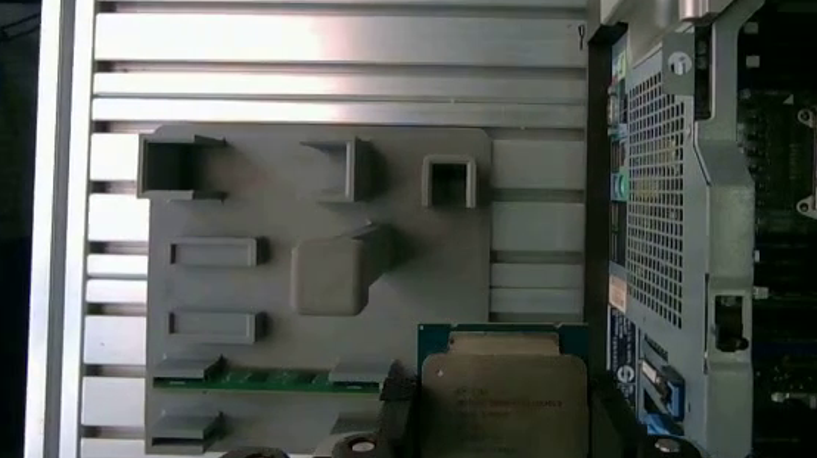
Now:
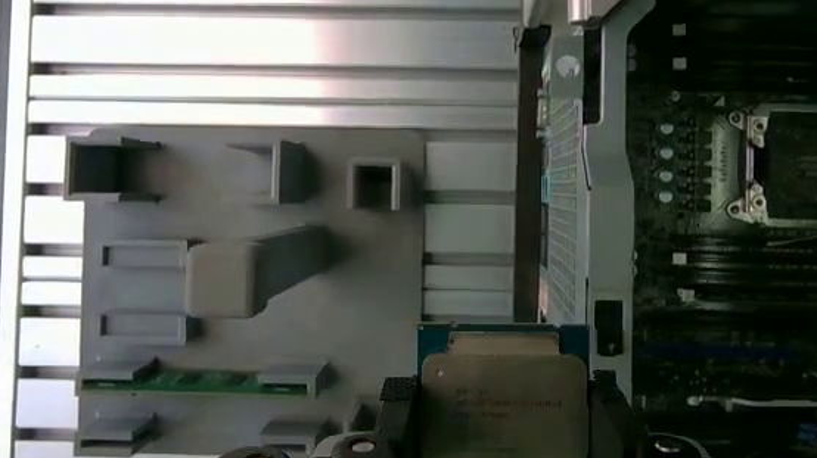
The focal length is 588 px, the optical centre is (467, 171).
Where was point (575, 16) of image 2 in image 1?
[688, 13]
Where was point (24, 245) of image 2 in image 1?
[88, 243]
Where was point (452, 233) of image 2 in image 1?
[518, 231]
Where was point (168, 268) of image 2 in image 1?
[237, 267]
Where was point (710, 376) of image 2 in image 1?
[790, 372]
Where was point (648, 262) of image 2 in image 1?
hidden
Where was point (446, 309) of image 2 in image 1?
[512, 308]
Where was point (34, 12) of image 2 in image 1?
[98, 10]
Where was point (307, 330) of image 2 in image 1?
[375, 328]
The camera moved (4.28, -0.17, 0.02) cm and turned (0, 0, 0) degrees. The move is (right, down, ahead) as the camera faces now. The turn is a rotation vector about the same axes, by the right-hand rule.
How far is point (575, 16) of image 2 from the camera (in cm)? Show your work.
In image 1: (688, 13)
Lens distortion: small
Corrected for the turn = (688, 13) rotated by (0, 0, 0) degrees = (688, 13)
Shift in x = 688 - 575 = 113 px
Pixels from centre = 688 - 467 = 221 px
Depth = (focal length * move right - pixels from centre * move ahead) / shift = (588 * 4.28 - 221 * 0.02) / 113 = (2516.64 - 4.42) / 113 = 2512.22 / 113 = 22.2 cm
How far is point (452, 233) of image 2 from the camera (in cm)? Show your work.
In image 1: (518, 231)
Lens distortion: small
Corrected for the turn = (518, 231) rotated by (0, 0, 0) degrees = (518, 231)
Shift in x = 518 - 452 = 66 px
Pixels from centre = 518 - 467 = 51 px
Depth = (focal length * move right - pixels from centre * move ahead) / shift = (588 * 4.28 - 51 * 0.02) / 66 = (2516.64 - 1.02) / 66 = 2515.62 / 66 = 38.1 cm
